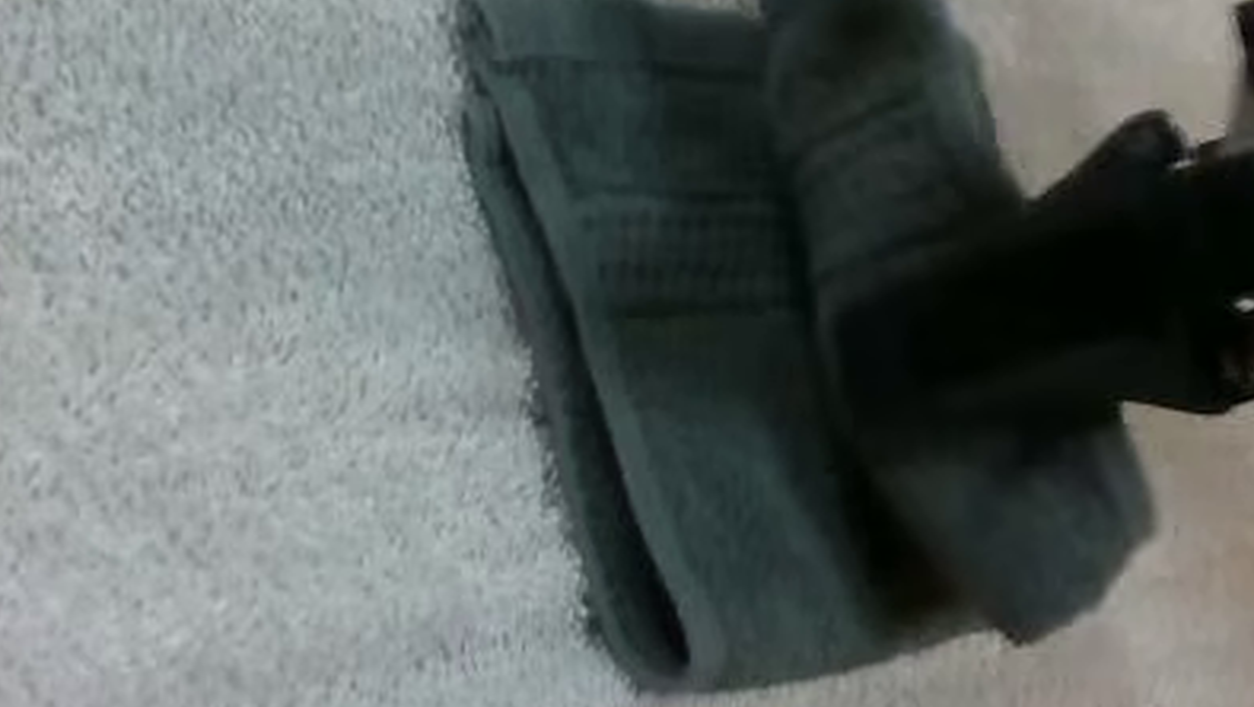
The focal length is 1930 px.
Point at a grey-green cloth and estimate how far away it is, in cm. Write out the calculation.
Pixel: (698, 176)
Edges: (700, 12), (899, 648)
Size in pixels = √((899 - 700)² + (648 - 12)²) = 666 px
Actual size ≈ 14.5 cm
Distance = focal length × actual size / size in pixels = 1930 × 14.5 / 666 = 42.0 cm
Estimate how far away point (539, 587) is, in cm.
35.7
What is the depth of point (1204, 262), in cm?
30.1
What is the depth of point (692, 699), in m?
0.38
